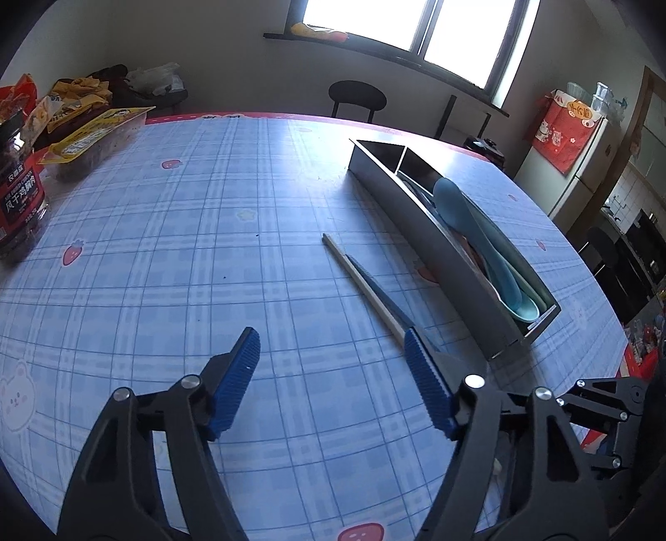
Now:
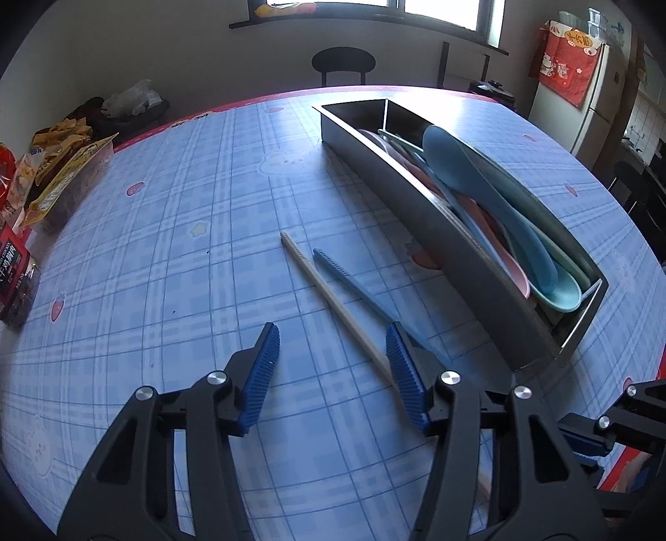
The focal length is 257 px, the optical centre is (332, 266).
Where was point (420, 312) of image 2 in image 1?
[423, 308]
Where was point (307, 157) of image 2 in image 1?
[337, 180]
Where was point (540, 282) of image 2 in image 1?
[508, 301]
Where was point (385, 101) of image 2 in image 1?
[404, 147]
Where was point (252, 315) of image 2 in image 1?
[300, 290]
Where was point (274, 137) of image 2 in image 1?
[306, 155]
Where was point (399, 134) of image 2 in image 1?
[411, 176]
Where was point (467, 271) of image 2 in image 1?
[459, 283]
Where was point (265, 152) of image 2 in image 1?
[301, 166]
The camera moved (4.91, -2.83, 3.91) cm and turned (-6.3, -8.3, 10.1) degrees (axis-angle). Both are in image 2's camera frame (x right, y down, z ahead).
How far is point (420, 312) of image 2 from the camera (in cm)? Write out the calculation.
Same point in image 1: (423, 308)
Lens distortion: small
Corrected for the turn = (423, 308) rotated by (6.3, 8.3, -10.1) degrees = (470, 260)
Disparity in y = 260 - 312 = -52 px
Pixels from centre = 260 - 266 = -6 px
Depth = (focal length * move down - pixels from centre * move ahead) / disparity = (257 * (-2.83) - (-6) * 3.91) / (-52) = (-727.31 - (-23.46)) / (-52) = -703.85 / (-52) = 13.5 cm
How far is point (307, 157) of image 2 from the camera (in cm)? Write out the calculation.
Same point in image 1: (337, 180)
Lens distortion: too large to triangulate
Estimated depth: about 23.1 cm
